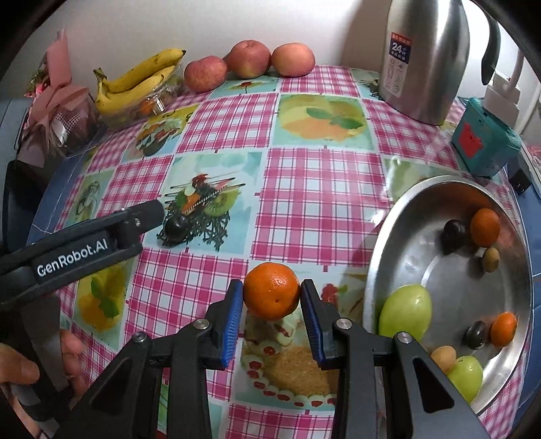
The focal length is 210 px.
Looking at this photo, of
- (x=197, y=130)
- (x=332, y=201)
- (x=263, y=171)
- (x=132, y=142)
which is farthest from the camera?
(x=132, y=142)

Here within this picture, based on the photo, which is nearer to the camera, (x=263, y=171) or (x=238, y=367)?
(x=238, y=367)

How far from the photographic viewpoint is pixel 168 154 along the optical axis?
0.24m

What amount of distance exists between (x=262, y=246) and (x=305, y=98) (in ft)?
0.72

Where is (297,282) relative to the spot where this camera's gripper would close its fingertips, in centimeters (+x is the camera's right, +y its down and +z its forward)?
(1.5, -0.7, -0.9)

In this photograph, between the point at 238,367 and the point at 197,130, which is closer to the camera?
the point at 238,367

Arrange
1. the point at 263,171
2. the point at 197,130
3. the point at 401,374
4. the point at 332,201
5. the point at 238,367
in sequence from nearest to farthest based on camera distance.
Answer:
the point at 401,374, the point at 238,367, the point at 332,201, the point at 263,171, the point at 197,130

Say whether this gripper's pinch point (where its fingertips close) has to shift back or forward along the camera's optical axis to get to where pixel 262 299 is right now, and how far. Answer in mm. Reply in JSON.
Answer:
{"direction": "back", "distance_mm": 19}

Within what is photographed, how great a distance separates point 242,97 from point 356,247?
26.9cm

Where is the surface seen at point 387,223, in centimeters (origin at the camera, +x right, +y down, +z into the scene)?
(8.4, -0.6, 13.1)

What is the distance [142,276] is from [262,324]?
13.0cm

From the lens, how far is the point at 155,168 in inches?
9.26

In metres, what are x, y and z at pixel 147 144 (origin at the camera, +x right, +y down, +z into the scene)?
(-0.188, -0.136, 0.260)

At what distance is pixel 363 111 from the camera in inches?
8.78

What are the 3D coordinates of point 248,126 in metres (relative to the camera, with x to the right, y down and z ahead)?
(-0.027, -0.132, 0.233)

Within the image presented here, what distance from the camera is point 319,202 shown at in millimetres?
180

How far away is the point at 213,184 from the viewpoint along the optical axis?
20.7 centimetres

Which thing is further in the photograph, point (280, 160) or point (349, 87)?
point (349, 87)

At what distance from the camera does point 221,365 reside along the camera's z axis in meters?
0.06

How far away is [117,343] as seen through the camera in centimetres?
15.2

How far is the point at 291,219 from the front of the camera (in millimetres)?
179

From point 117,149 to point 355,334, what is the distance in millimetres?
418

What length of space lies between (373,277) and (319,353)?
0.07m

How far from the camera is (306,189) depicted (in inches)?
7.36

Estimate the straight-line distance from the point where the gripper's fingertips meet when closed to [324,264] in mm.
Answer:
53

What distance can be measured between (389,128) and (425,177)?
8.1 centimetres

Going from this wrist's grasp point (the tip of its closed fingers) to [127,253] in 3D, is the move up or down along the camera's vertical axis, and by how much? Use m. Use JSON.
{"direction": "up", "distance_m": 0.025}
